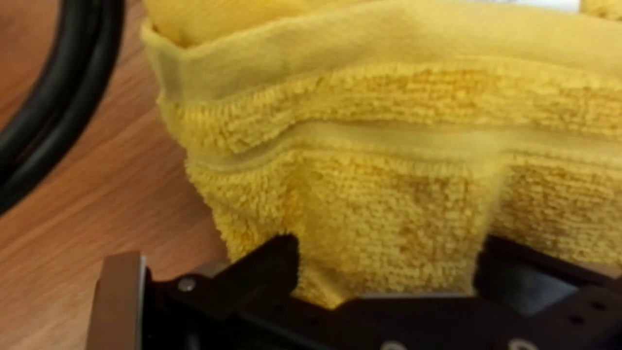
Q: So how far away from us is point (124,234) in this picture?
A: 167 mm
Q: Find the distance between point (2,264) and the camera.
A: 174 mm
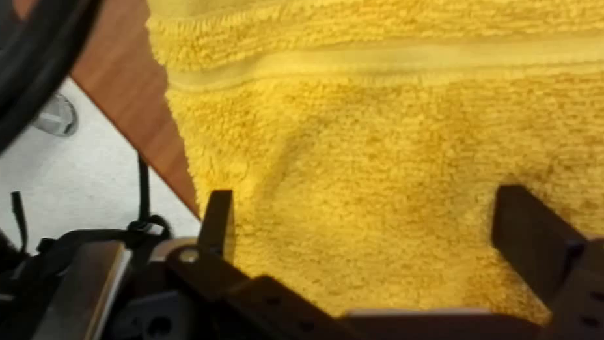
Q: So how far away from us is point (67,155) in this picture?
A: 1010 mm
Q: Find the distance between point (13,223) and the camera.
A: 1074 mm
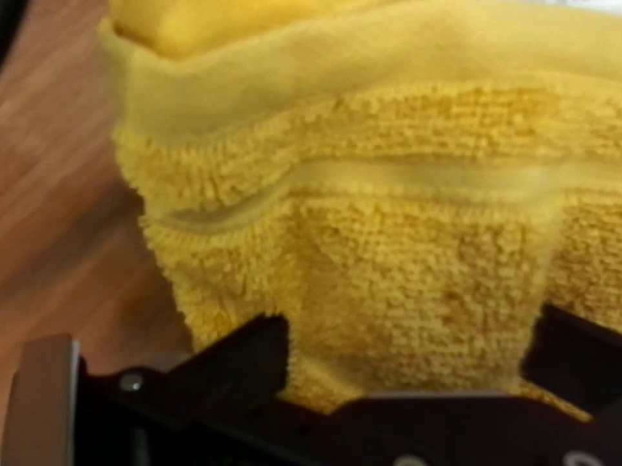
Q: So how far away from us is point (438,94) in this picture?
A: 103 mm
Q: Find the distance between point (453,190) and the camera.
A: 109 mm
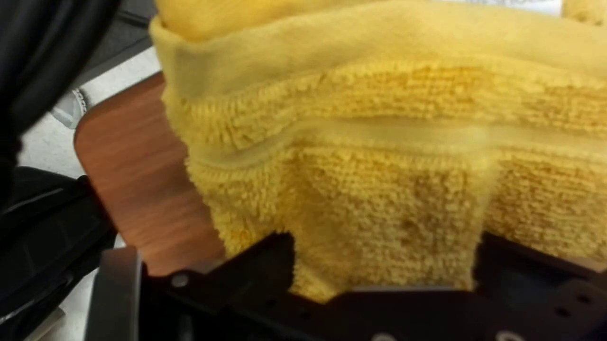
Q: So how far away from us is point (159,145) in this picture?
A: 142 mm
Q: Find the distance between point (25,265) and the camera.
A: 678 mm
